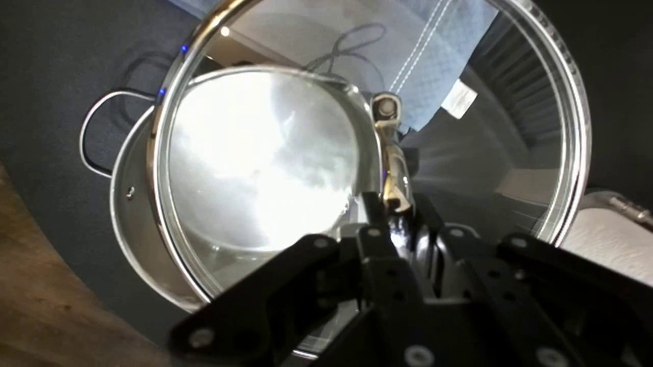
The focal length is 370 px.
distance from camera to the point at <547, 320>?

3.1 in

Estimate how far from the lens the lid seen at <393, 157> is.

6.6 in

Which one is less deep in the scene, the pot handle seen at <82, 133> or the point at <395, 261>?

the point at <395, 261>

